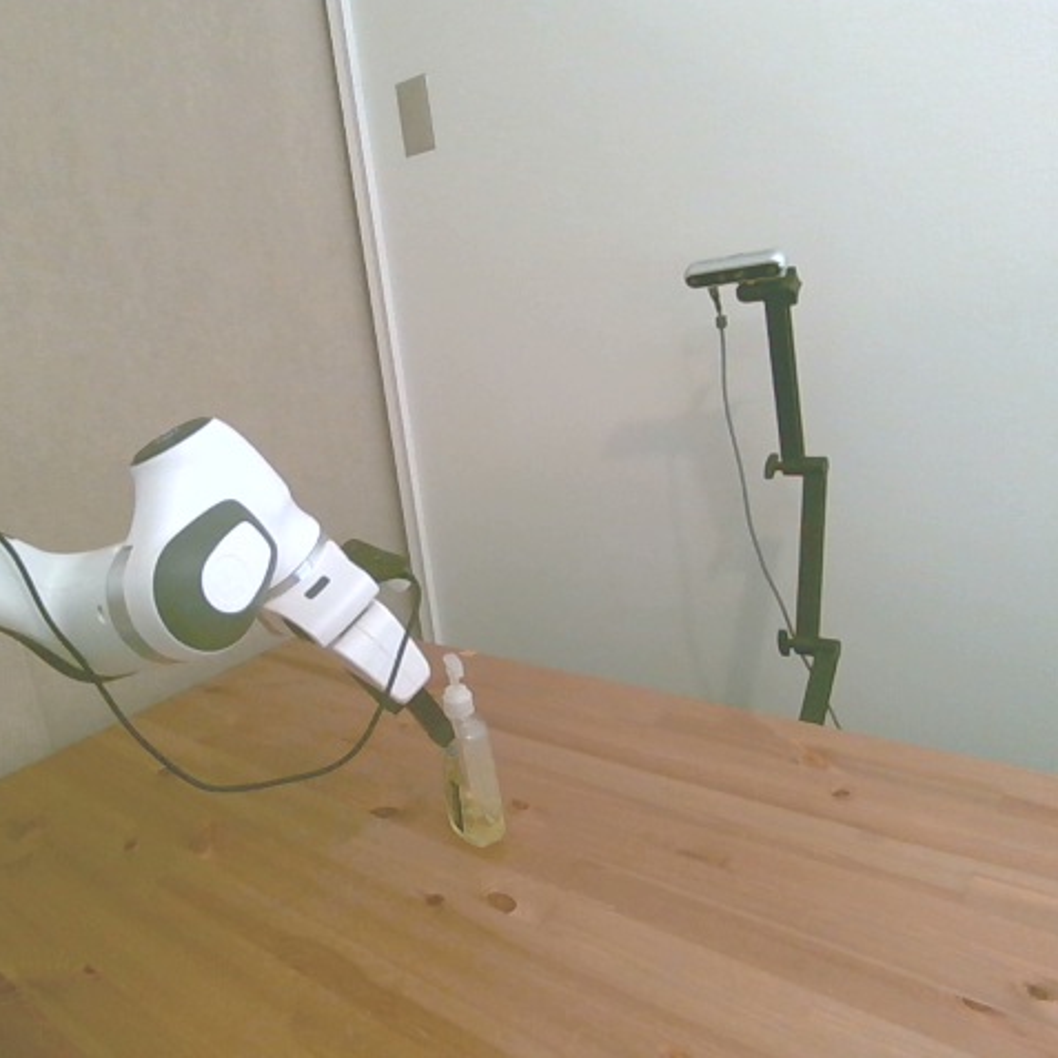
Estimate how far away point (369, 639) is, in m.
0.65
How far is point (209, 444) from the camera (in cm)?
62.5
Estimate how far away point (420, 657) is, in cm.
67.3
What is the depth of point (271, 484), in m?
0.66
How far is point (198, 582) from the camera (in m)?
0.57
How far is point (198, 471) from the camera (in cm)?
61.4
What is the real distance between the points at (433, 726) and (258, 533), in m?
0.24
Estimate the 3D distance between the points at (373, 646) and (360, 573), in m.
0.06
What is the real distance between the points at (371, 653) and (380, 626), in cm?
2.1
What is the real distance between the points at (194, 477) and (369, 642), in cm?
17.5
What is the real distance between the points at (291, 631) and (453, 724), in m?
0.18
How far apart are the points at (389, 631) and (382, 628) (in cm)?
0.6
